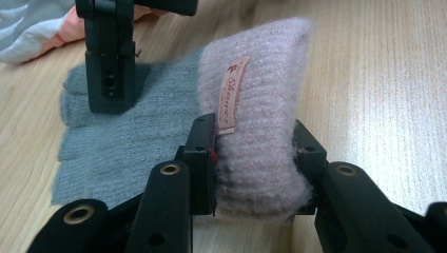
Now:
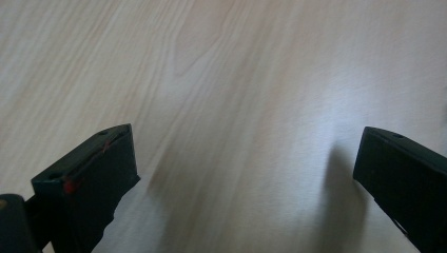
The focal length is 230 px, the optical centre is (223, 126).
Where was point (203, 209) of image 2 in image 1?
out of view
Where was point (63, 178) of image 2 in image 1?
on the gripper
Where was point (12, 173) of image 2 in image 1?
out of view
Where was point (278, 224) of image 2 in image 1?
out of view
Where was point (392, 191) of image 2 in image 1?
on the gripper
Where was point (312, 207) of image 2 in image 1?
out of view
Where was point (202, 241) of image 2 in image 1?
out of view
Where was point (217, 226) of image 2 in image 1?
out of view
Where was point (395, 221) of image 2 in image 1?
on the gripper
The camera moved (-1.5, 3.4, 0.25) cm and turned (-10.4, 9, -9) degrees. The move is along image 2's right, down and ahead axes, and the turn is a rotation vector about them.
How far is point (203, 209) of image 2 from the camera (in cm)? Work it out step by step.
Same point in image 1: out of view, so can't triangulate
Estimated depth ≈ 9.9 cm
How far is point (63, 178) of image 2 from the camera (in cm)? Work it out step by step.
Same point in image 1: it moves with the camera, so can't triangulate
Estimated depth ≈ 5.0 cm
